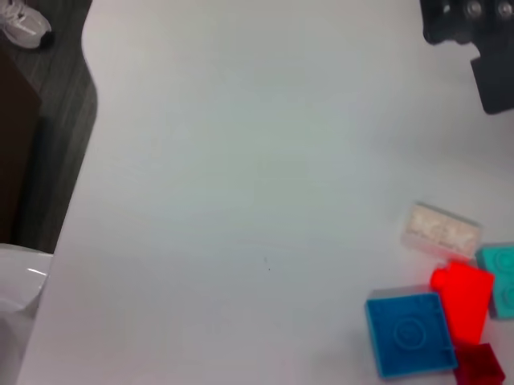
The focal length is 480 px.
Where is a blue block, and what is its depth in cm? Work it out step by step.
Location: (411, 341)
Edges: (371, 340), (447, 328)
Apparent span = sqrt((447 - 371)^2 + (340 - 328)^2) = 77 px
True span ≈ 3.2 cm
Distance = focal length * true span / apparent span = 480 * 3.2 / 77 = 19.9 cm
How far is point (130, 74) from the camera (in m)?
0.272
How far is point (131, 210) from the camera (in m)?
0.242
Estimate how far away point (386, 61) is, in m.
0.268
